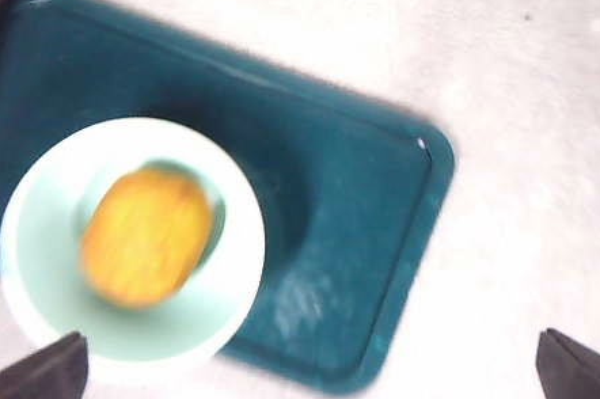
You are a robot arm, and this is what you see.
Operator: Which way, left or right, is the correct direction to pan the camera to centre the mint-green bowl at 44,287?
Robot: Left.
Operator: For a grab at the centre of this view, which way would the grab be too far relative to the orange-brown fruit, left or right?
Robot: Right.
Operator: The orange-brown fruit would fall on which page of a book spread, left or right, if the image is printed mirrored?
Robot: Right.
